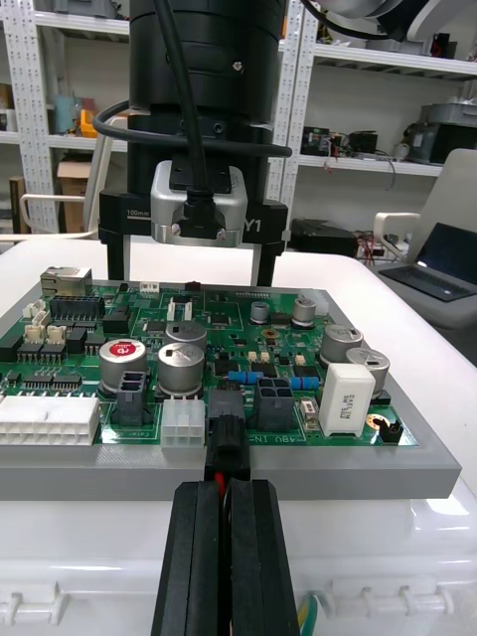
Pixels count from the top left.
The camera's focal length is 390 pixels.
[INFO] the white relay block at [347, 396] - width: 1.6cm.
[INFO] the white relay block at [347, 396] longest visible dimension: 2.4cm.
